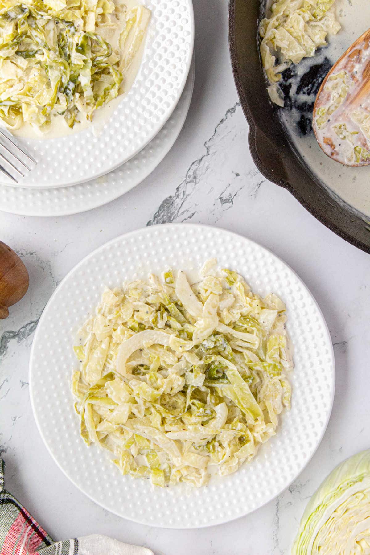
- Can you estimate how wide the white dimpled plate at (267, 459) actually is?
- 23.5cm
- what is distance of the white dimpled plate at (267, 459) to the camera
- 54.4cm
